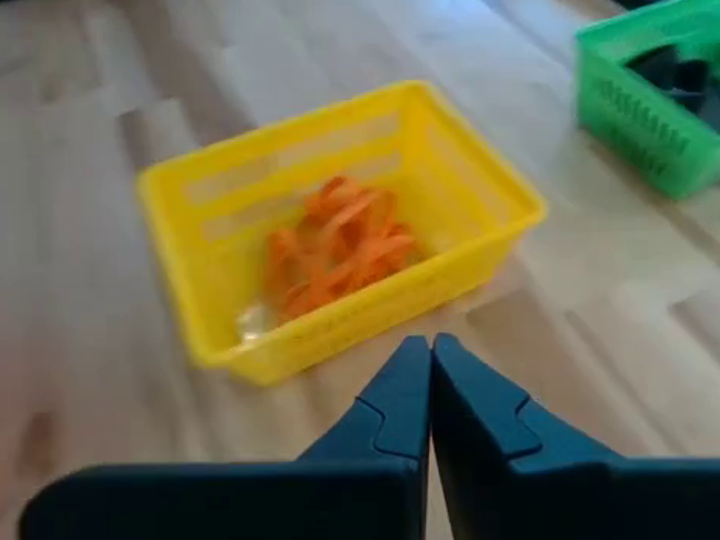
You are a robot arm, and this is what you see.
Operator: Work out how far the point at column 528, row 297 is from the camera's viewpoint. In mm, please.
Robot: 249 millimetres
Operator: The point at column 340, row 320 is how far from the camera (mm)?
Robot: 198 millimetres
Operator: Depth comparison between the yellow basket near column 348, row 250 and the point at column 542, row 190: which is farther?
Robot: the point at column 542, row 190
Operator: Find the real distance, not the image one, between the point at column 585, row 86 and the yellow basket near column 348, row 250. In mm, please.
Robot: 182 millimetres
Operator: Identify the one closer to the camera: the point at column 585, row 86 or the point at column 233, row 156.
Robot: the point at column 233, row 156
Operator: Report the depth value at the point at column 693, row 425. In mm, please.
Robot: 206 millimetres
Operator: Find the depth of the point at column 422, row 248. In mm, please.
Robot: 266 millimetres
